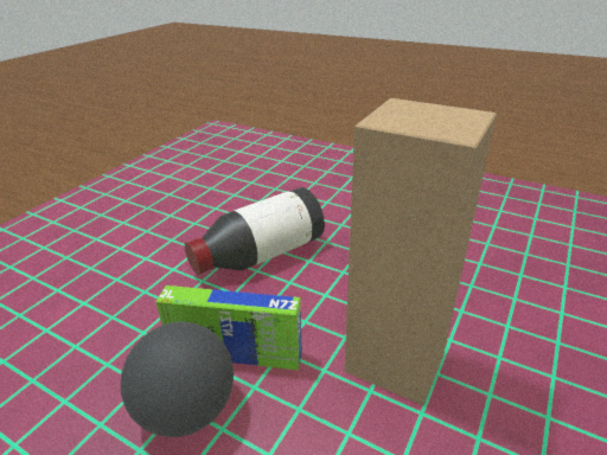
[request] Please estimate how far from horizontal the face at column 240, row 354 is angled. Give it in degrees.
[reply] 90
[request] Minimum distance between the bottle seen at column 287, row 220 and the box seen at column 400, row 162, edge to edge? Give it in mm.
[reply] 107
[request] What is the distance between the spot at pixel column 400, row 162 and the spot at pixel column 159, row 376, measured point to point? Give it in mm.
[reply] 170
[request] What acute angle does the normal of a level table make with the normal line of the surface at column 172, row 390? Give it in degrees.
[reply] 51
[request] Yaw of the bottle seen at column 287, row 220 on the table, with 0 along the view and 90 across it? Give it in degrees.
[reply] 55
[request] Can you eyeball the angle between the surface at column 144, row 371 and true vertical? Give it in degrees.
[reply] 53
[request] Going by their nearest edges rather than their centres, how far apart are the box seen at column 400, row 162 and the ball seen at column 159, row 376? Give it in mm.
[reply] 75
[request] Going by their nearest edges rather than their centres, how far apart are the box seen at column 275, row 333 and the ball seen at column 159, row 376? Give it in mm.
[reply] 8
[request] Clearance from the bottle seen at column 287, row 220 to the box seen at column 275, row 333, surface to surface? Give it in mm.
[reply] 55
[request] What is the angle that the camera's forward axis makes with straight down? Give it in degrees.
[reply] 57
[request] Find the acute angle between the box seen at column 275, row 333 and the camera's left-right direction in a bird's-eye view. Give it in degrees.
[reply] 9
